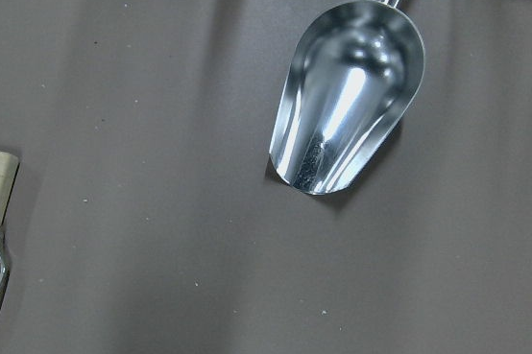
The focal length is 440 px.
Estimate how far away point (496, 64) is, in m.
0.367
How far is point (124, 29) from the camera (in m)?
0.396
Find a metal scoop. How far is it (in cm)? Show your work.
Pixel: (355, 73)
Opposite edges: (283, 179), (396, 9)
Apparent size = sqrt((396 - 283)^2 + (179 - 9)^2) = 204 px
Real size ≈ 15.0 cm
Distance from the camera = focal length * real size / apparent size = 440 * 15.0 / 204 = 32.4 cm
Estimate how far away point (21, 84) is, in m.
0.396
